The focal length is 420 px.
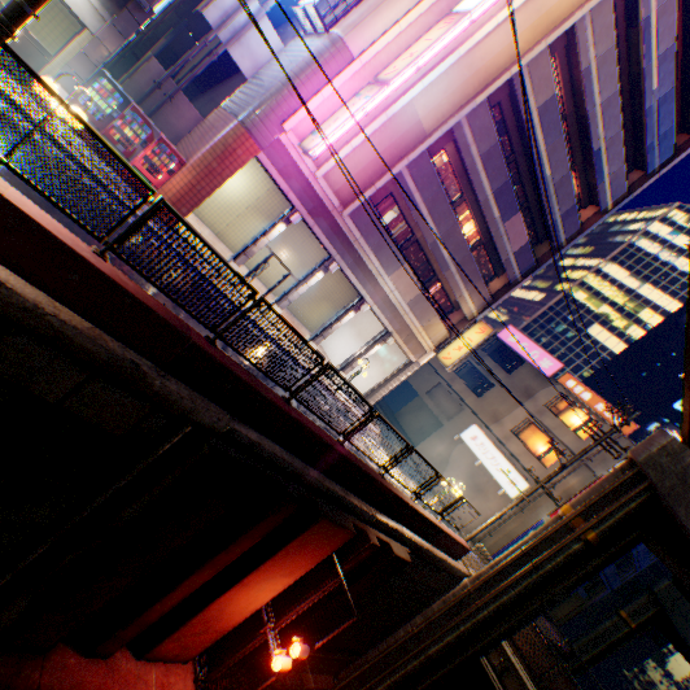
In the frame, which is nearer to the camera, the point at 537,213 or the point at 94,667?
the point at 94,667

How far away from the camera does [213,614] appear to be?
10149 mm

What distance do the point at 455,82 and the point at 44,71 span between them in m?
14.0

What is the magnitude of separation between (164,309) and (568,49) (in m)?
21.7

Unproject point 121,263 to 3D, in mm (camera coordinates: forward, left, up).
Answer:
(10320, 5410, 1932)

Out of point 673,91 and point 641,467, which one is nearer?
point 641,467

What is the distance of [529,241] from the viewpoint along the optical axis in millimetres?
22750

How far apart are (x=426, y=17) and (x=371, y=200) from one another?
6.71 meters

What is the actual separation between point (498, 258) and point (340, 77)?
44.9 ft

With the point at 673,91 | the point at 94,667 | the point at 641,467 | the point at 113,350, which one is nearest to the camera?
the point at 113,350

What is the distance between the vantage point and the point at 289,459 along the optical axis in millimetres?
9233

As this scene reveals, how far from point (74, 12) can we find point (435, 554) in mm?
20165

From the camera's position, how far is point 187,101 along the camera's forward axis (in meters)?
18.4

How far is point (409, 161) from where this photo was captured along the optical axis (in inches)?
696

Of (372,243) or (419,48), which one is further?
(372,243)

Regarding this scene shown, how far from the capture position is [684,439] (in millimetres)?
13404

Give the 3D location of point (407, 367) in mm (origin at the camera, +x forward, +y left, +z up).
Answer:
(24668, -3772, -1414)

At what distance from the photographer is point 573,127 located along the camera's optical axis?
21.5 metres

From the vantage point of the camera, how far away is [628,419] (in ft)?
54.2

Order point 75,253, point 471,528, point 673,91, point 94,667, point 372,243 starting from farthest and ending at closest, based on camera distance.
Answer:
point 471,528, point 673,91, point 372,243, point 94,667, point 75,253

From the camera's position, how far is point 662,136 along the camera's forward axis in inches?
872

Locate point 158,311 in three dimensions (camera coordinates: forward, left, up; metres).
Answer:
(6.77, 2.98, 0.51)

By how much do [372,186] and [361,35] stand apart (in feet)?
16.2
